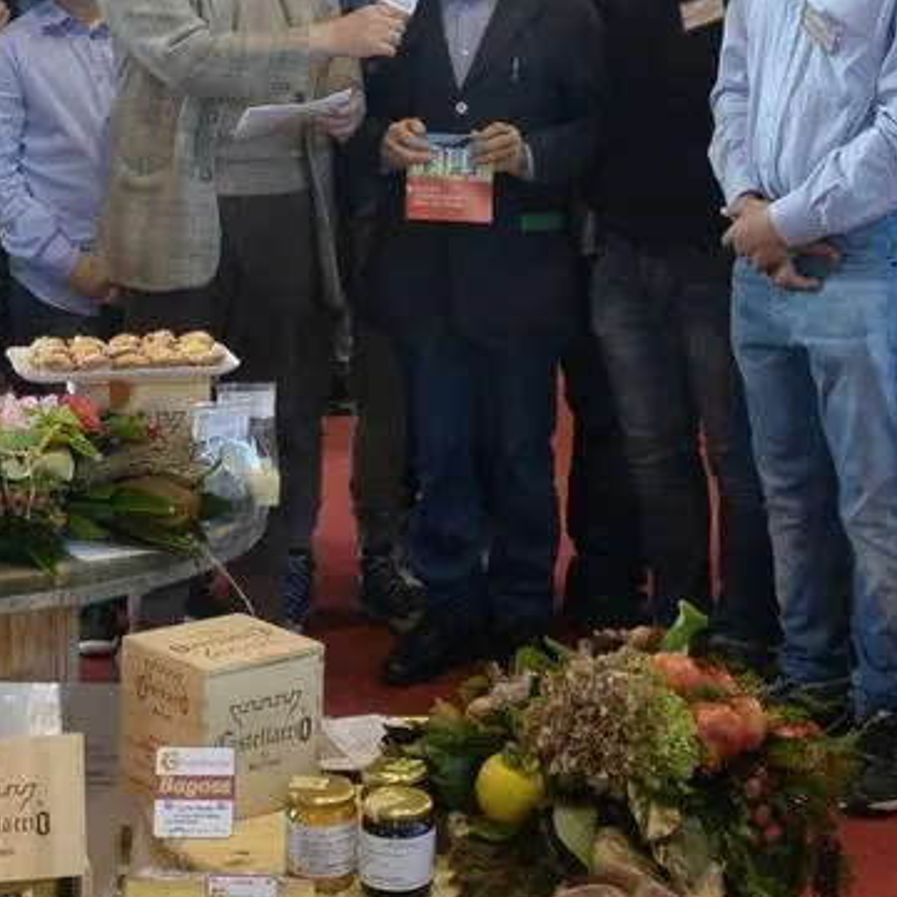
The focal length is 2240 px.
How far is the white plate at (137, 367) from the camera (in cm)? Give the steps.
Edges: (12, 364), (237, 364)
Physical size ≈ 29.4 cm
Apparent size = 237 - 12 = 225 px
Distance = focal length × physical size / apparent size = 2240 × 29.4 / 225 = 292.7 cm
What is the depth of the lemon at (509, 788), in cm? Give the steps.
Edges: (509, 751), (509, 824)
Physical size ≈ 7.4 cm
Apparent size = 824 - 751 = 73 px
Distance = focal length × physical size / apparent size = 2240 × 7.4 / 73 = 227.1 cm
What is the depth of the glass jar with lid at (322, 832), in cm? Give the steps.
Edges: (322, 772), (322, 891)
Physical size ≈ 11.8 cm
Apparent size = 891 - 772 = 119 px
Distance = focal length × physical size / apparent size = 2240 × 11.8 / 119 = 222.1 cm
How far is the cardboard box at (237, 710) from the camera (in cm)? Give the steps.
Edges: (118, 715), (324, 715)
Physical size ≈ 22.0 cm
Apparent size = 324 - 118 = 206 px
Distance = focal length × physical size / apparent size = 2240 × 22.0 / 206 = 239.2 cm
